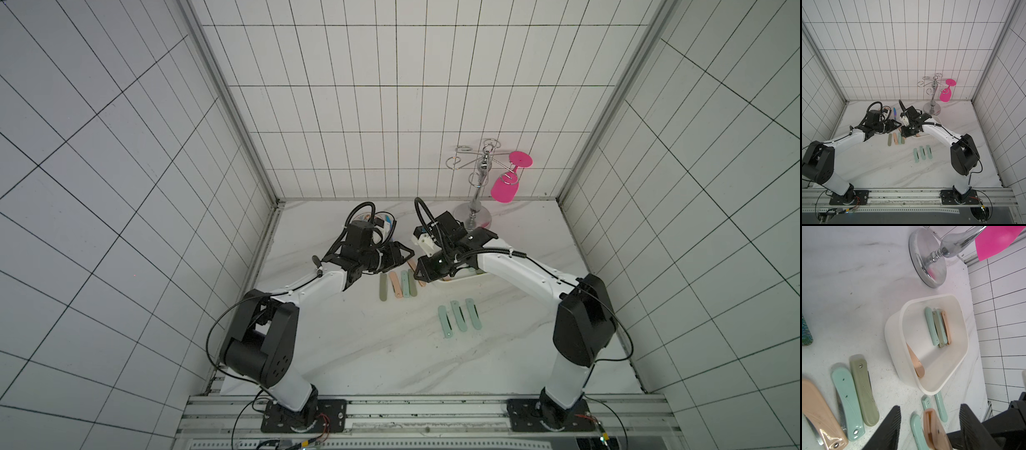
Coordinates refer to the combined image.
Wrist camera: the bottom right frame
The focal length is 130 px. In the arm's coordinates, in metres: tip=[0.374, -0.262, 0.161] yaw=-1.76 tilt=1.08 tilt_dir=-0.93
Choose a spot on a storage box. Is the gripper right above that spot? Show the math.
Storage box: pixel (893, 342)
Spot straight below the gripper: (925, 409)
Error right in the image ≈ 0.045 m, ignoring height (the point only appears left of the landing spot because of the viewpoint)
Error up in the image ≈ 0.070 m
Image right, in the arm's axes = (cos(yaw), sin(yaw)) = (cos(-1.76), sin(-1.76)) = (-0.188, -0.982)
Image up, in the arm's axes = (-sin(yaw), cos(yaw)) = (0.982, -0.188)
Move = error right * image right + error up * image up = 0.045 * (-0.188, -0.982) + 0.070 * (0.982, -0.188) = (0.060, -0.057) m
Goal = tip + move = (0.374, -0.262) + (0.060, -0.057) = (0.434, -0.319) m
Distance to move = sqrt(0.060^2 + (-0.057)^2) = 0.083 m
Lined up (within 0.02 m)? 0.083 >= 0.02, so no
